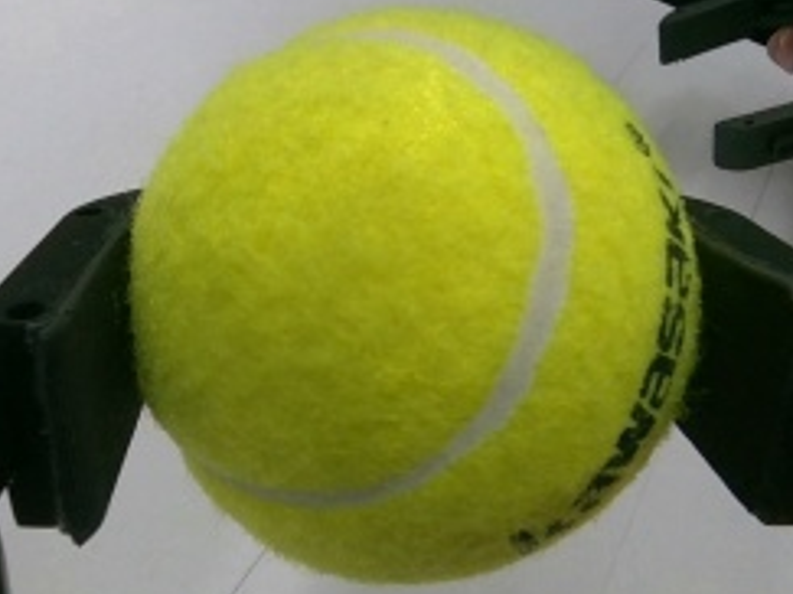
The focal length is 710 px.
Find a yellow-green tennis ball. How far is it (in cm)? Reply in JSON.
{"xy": [419, 292], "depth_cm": 6.8}
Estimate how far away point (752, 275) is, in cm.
8.4
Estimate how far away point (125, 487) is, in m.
0.211
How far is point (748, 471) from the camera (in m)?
0.085
